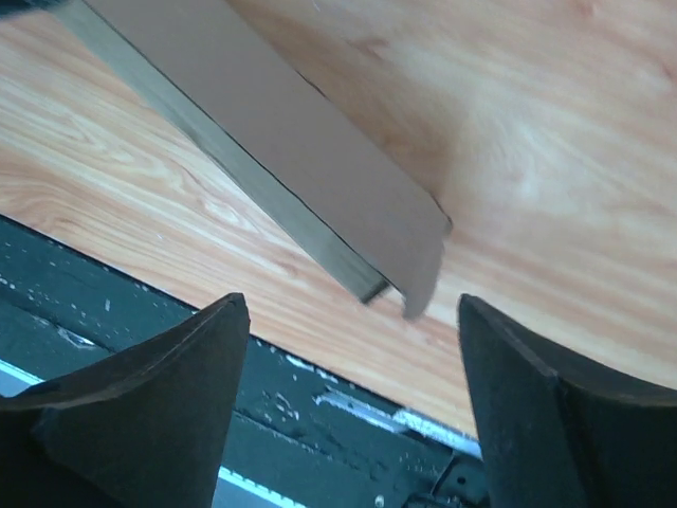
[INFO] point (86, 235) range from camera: 12.8 inches.
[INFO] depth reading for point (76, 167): 12.2 inches.
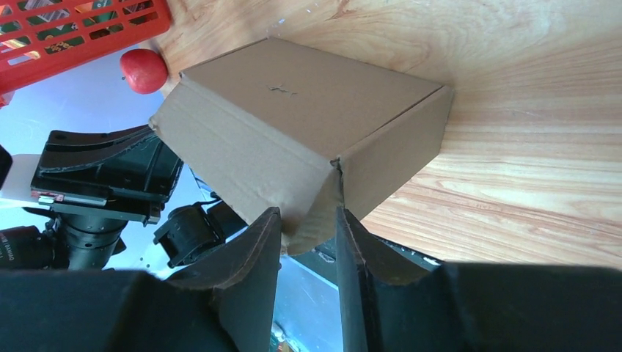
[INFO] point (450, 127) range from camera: 7.6 inches.
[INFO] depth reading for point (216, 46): 15.0 inches.
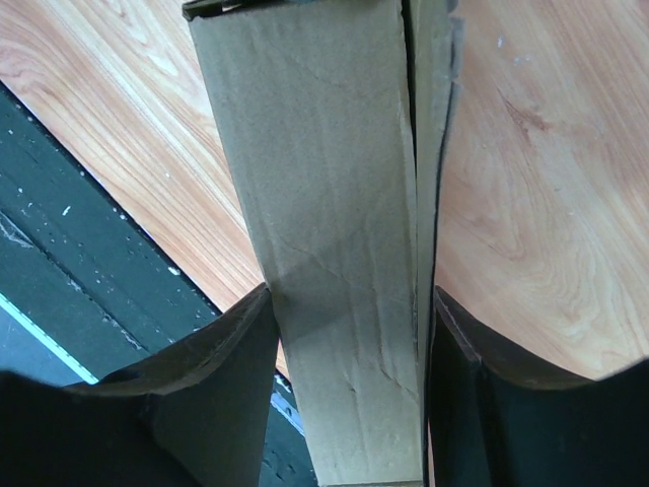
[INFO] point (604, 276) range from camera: 8.4 inches.
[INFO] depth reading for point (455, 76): 7.4 inches.
